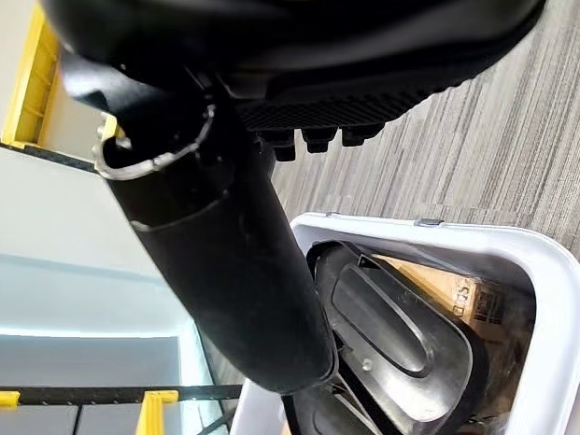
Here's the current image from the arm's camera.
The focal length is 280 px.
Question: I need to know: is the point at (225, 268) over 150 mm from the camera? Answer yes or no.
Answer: no

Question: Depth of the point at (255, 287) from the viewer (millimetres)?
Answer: approximately 76 mm

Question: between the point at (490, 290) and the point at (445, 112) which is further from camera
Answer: the point at (445, 112)

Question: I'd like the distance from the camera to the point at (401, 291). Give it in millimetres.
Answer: approximately 393 mm

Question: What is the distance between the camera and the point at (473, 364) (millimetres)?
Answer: approximately 306 mm

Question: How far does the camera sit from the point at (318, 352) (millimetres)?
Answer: approximately 97 mm

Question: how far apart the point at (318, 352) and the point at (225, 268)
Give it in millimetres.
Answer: approximately 52 mm

